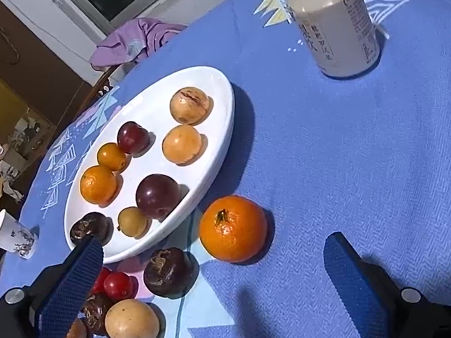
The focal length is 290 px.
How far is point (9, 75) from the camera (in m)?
1.013
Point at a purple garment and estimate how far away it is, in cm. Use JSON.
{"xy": [139, 38], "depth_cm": 103.4}
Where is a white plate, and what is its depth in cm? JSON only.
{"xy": [147, 109], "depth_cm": 39.0}
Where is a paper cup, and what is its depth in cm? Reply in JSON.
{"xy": [7, 233], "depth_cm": 38.5}
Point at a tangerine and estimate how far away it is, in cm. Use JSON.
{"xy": [234, 224], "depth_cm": 17.0}
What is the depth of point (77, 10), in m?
1.263
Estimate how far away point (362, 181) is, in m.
0.167
